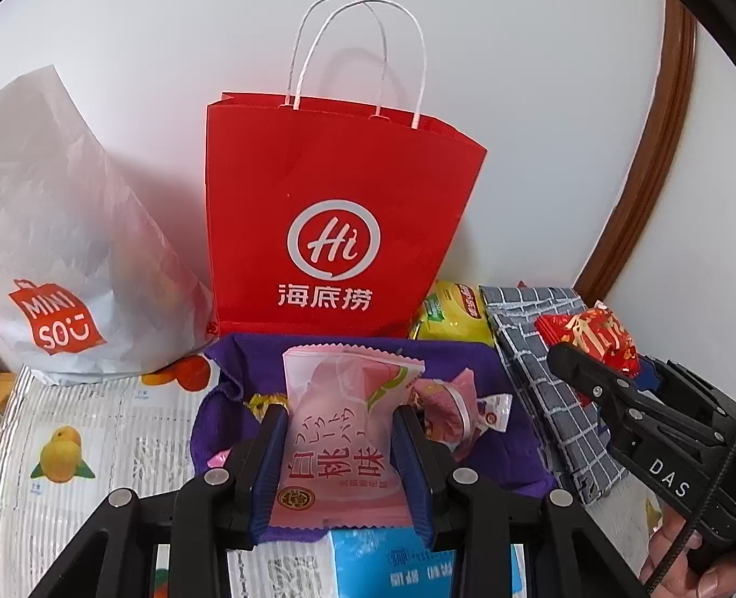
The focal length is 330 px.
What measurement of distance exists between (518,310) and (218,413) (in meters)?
0.42

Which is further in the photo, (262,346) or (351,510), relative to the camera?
(262,346)

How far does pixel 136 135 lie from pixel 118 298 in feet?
0.64

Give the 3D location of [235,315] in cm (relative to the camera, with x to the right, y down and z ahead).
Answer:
(-13.6, 1.5, 32.2)

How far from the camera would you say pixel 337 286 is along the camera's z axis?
324mm

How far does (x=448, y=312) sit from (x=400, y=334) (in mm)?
85

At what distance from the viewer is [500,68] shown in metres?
0.32

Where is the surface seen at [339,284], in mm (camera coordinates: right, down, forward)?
(-28, -14, 323)

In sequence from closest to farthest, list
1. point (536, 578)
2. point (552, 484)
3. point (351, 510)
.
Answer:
point (536, 578) → point (351, 510) → point (552, 484)

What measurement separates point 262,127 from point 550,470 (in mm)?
452

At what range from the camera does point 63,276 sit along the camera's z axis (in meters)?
0.17

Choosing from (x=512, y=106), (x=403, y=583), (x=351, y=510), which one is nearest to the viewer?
(x=351, y=510)

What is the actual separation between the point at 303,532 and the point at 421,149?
0.31 metres

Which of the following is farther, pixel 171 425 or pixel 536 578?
pixel 171 425

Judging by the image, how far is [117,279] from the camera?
8.14 inches

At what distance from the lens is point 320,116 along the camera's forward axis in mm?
214

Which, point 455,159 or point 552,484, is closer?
point 455,159

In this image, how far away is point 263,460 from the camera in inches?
3.02

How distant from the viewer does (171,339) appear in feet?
0.97

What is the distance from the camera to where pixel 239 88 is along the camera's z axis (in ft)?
0.90

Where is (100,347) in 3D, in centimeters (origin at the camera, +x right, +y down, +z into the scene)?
(-24.7, 3.9, 23.1)

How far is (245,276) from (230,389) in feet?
0.36

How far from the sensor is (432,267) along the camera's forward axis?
331 mm
